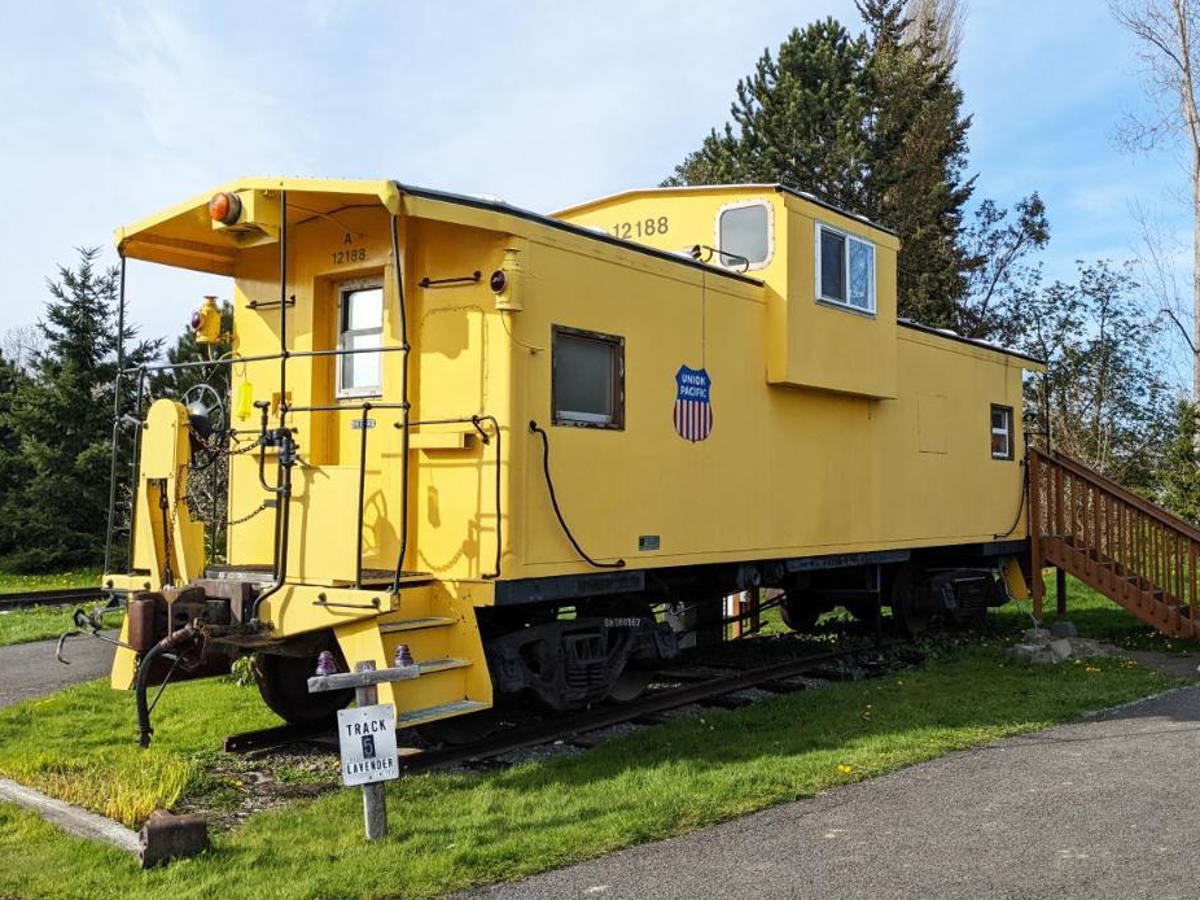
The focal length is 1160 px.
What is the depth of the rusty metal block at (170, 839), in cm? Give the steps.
Opposite edges: (139, 839), (209, 839)
True size ≈ 29.7 cm
Size in pixels = 209 - 139 = 70 px
Depth = focal length * true size / size in pixels = 1160 * 29.7 / 70 = 492.2 cm
